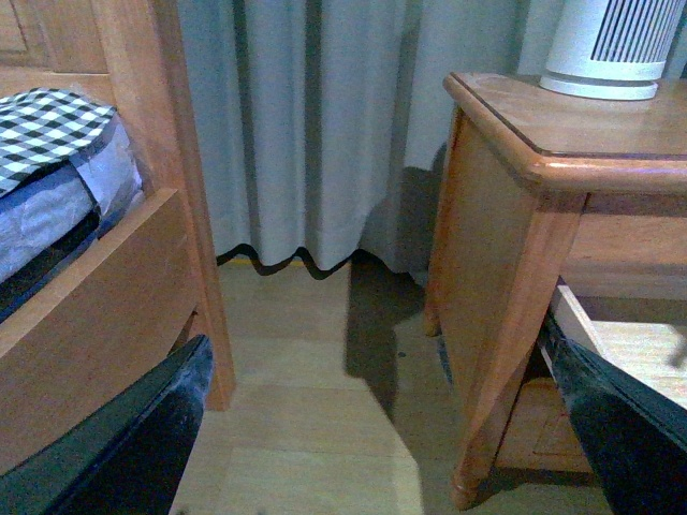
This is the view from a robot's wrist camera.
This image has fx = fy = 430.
jaw tips to the nightstand at [505, 269] forward along the approach axis: 26.0cm
end effector lateral offset to the nightstand at [505, 269]: 14.0cm to the right
